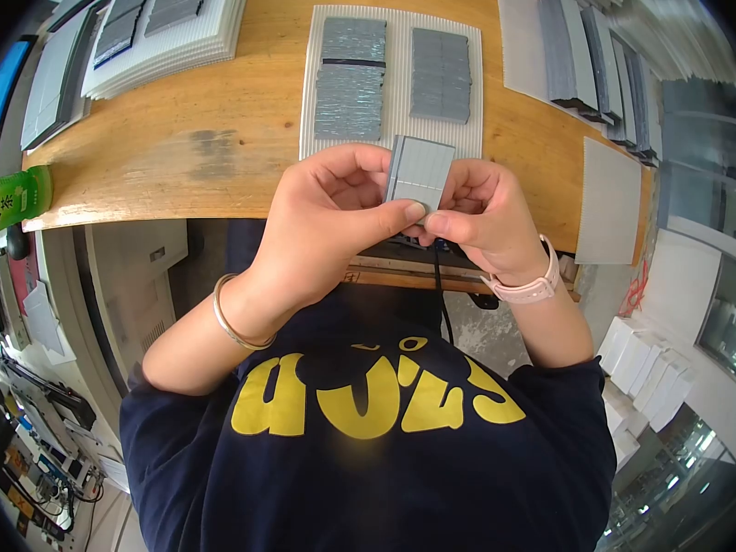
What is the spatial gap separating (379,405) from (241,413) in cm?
10.1

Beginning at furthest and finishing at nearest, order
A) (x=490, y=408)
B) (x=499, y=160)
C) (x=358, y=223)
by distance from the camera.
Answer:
(x=499, y=160), (x=490, y=408), (x=358, y=223)

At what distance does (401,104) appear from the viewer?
20.2 cm

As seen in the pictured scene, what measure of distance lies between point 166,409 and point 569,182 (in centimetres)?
45.4

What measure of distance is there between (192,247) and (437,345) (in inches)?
37.33

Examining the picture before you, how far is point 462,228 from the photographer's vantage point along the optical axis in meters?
0.154

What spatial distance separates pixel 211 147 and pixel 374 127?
0.460 feet

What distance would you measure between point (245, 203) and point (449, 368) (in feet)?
0.728

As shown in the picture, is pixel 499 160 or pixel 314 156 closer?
pixel 314 156

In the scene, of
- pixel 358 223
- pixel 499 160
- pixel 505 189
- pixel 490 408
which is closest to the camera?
pixel 358 223

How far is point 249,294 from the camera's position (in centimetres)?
15.6

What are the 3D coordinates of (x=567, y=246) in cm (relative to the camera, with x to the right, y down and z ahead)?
(23.6, -3.8, 27.2)

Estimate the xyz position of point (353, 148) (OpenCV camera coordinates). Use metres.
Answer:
(-0.009, -0.072, 0.147)

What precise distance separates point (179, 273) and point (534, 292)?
1072 millimetres

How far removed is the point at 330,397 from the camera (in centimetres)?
18.7

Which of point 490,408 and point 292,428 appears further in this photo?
point 490,408

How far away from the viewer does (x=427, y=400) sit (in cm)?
19.9

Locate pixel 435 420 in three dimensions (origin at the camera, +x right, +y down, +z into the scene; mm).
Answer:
(50, 108, 186)

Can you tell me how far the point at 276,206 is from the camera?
15.2cm

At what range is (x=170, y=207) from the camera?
208 mm

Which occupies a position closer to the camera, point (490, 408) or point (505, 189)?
point (505, 189)

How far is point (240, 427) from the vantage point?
155mm

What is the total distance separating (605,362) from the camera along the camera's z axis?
52.41 inches
